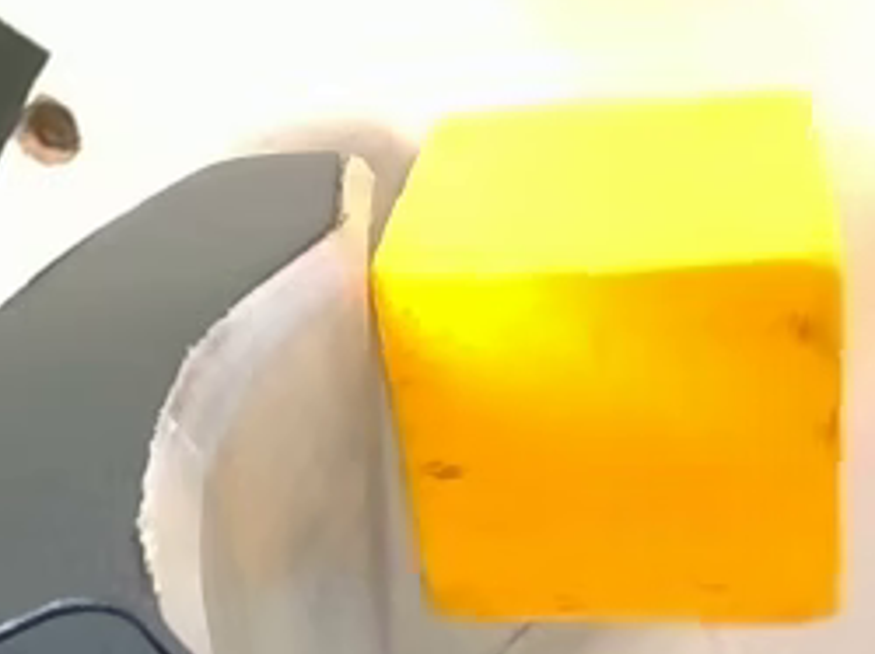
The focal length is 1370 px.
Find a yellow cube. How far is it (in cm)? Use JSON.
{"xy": [610, 309], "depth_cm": 11.4}
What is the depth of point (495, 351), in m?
0.118
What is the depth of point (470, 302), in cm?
11.7
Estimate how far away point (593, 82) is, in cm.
15.1
